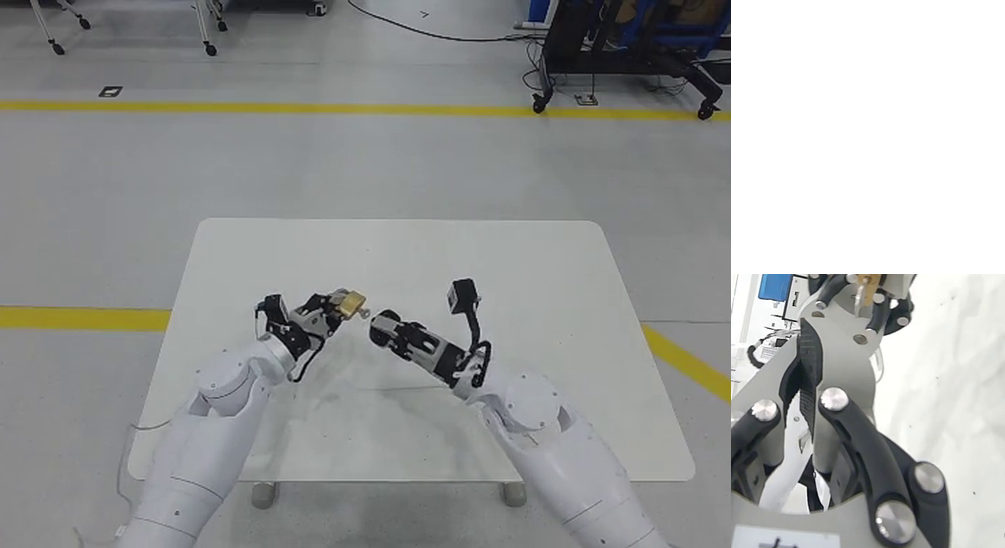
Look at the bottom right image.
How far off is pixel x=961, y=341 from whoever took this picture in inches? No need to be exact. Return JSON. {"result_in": 13}
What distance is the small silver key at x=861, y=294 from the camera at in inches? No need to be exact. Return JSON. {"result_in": 6}
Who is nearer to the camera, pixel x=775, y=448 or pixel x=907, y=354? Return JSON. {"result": "pixel x=775, y=448"}
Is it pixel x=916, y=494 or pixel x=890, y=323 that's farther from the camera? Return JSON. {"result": "pixel x=890, y=323"}
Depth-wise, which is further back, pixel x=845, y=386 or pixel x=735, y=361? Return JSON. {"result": "pixel x=735, y=361"}
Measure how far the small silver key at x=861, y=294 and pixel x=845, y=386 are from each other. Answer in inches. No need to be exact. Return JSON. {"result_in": 3}
